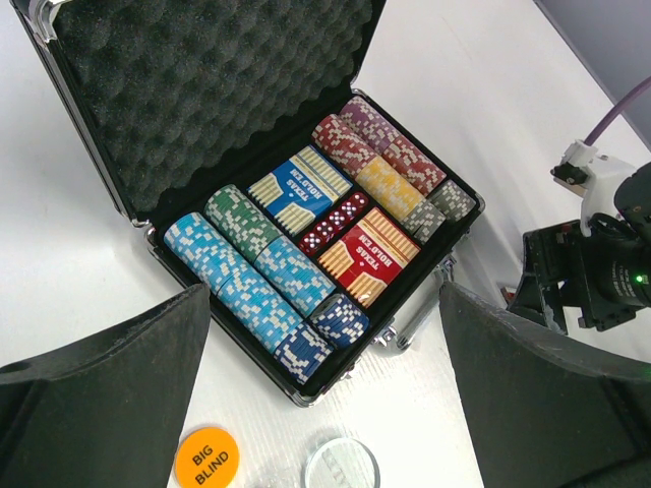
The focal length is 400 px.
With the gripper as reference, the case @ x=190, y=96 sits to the left.
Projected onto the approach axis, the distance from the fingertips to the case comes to 7.1 inches.
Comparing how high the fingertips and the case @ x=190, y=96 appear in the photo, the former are lower.
